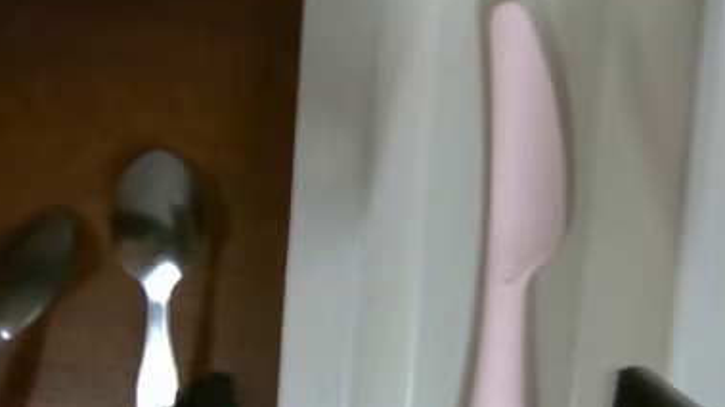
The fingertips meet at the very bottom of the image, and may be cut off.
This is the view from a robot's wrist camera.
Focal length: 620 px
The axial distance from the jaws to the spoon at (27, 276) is 10.0 cm.
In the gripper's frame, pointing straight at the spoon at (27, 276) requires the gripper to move down.
